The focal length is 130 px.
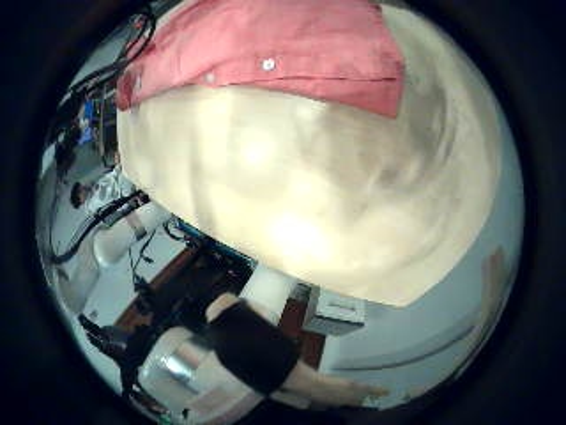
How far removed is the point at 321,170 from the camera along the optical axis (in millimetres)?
141

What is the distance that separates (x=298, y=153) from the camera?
5.53 inches

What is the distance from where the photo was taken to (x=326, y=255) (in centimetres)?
19.9

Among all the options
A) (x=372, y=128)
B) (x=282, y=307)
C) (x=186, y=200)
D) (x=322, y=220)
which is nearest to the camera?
(x=372, y=128)

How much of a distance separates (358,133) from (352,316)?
3.649ft

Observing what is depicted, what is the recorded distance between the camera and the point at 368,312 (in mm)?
757

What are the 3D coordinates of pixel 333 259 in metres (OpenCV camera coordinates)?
(0.087, 0.081, 0.198)

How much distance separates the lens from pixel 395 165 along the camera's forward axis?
108mm

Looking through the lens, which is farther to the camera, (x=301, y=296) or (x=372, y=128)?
(x=301, y=296)

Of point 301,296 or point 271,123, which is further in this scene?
point 301,296

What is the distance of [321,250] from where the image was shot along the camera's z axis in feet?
0.646

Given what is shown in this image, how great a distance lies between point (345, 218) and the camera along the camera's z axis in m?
0.158

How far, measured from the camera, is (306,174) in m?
0.149

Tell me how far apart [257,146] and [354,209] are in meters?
0.141

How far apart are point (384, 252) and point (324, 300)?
91.5cm

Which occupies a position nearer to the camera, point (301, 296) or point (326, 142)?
point (326, 142)

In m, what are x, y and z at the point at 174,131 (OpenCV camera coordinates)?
(-0.194, -0.142, 0.182)

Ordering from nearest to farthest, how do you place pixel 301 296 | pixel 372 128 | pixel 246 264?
pixel 372 128, pixel 246 264, pixel 301 296

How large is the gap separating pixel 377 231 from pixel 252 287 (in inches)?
9.37

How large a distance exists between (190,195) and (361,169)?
11.84 inches

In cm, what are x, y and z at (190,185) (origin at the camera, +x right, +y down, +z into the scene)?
(-17.5, -4.7, 23.1)

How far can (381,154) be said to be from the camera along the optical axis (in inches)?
4.31

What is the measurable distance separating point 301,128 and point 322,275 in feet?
0.779
